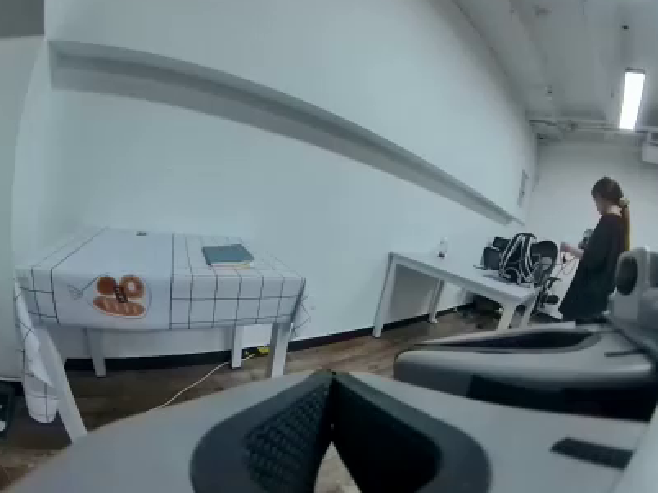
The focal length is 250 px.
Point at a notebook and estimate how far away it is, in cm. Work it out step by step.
Position in the image: (218, 254)
Edges: (205, 257), (251, 254)
Size in pixels = sqrt((251 - 205)^2 + (257 - 254)^2) = 46 px
Real size: about 15.4 cm
Distance = focal length * real size / size in pixels = 250 * 15.4 / 46 = 83.7 cm
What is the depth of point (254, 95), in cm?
108.1
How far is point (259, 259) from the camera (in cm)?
89.5
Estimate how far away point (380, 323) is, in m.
2.00
